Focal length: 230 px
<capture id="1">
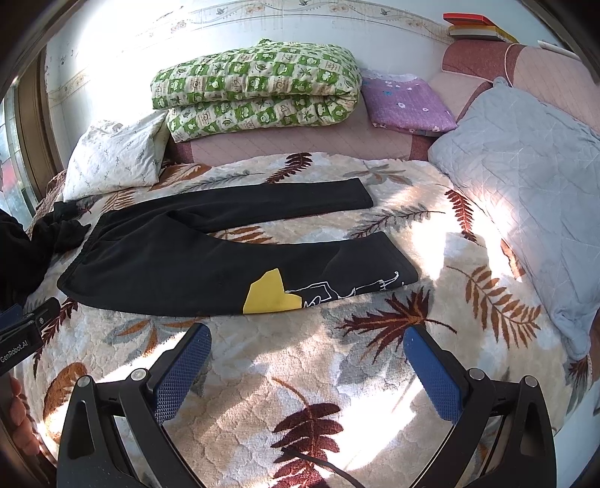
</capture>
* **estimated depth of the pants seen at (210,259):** 29.1 centimeters
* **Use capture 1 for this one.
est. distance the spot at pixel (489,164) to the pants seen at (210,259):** 56.9 centimeters
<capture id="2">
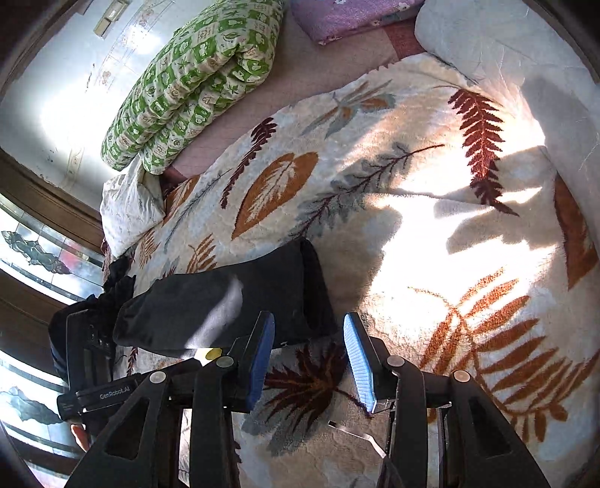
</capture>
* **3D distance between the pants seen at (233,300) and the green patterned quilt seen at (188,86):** 37.0 centimeters
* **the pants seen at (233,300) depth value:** 26.8 centimeters
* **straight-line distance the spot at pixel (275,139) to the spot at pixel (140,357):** 55.3 centimeters
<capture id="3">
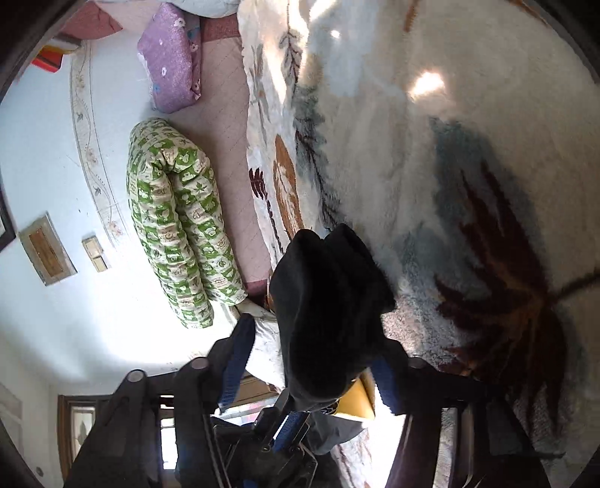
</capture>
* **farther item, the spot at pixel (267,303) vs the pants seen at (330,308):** the spot at pixel (267,303)
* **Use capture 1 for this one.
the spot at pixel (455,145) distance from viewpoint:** 45.3 centimeters
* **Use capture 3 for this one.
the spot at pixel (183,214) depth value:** 43.4 centimeters
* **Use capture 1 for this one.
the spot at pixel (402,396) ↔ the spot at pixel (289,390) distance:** 10.3 centimeters
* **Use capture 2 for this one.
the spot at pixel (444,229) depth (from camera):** 17.1 centimeters
